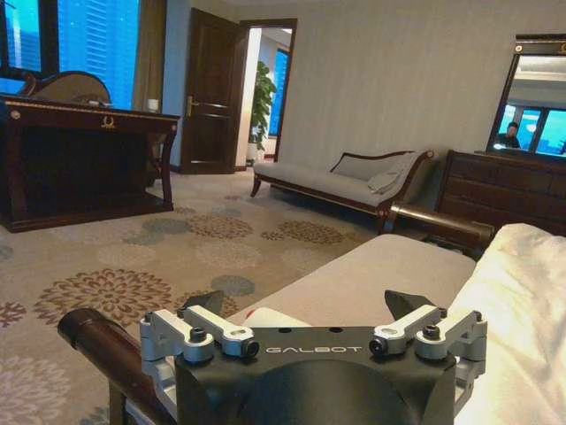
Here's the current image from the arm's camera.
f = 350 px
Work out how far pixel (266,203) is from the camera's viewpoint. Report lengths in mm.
3740 millimeters
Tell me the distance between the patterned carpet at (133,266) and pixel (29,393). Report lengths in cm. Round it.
93 centimeters
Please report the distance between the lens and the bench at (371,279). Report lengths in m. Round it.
1.20 meters
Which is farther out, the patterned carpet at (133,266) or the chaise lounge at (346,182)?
the chaise lounge
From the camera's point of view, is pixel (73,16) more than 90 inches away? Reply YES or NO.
YES
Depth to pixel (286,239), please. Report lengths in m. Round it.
2.77 meters
